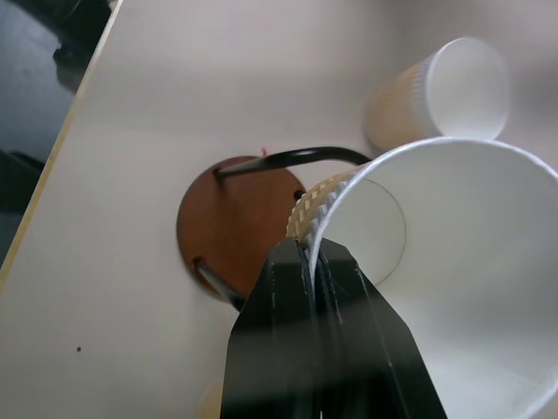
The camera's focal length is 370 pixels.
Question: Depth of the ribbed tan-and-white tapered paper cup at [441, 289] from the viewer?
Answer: approximately 13.2cm

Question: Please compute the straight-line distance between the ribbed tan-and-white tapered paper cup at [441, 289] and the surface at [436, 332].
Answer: approximately 1.6cm

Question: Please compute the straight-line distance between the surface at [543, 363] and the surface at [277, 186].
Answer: approximately 20.9cm

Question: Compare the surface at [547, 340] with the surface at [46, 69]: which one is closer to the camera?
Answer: the surface at [547, 340]

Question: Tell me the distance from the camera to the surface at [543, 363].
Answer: approximately 9.0cm

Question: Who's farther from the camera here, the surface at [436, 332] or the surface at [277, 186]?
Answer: the surface at [277, 186]

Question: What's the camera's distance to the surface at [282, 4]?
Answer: approximately 28.7cm

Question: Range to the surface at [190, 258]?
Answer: approximately 26.1cm

